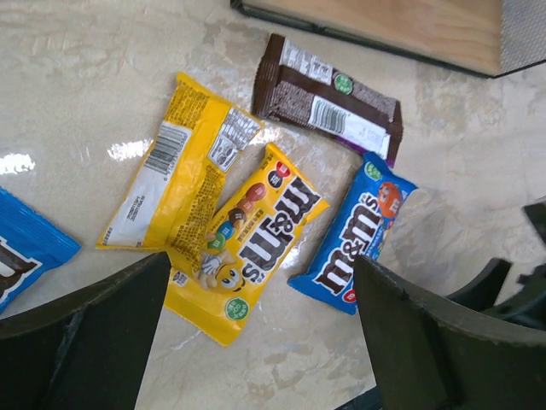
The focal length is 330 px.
If a tool sits on the left side of the blue packet at 376,196 in the camera's view and pushes it sideways, will the blue packet at 376,196 move away from the gripper?
Options: yes | no
yes
After rotating the picture half a turn, is the blue packet at 376,196 on the right or left of the dark brown packet at 285,91?
Options: right | left
left
Taking image rows numbered from the top, is the row of the blue packet at 376,196 minus the row of the dark brown packet at 285,91 positive or negative?
Options: positive | negative
positive
